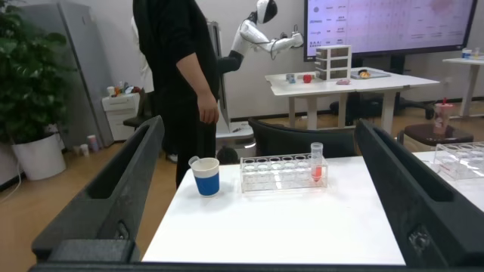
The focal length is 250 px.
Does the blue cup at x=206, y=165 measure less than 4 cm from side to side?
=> no
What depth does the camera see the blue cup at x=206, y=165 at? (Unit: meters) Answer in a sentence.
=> Measured from the camera, the blue cup at x=206, y=165 is 0.686 m away.
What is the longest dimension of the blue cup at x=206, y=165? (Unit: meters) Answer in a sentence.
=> Lengthwise, the blue cup at x=206, y=165 comes in at around 0.103 m.
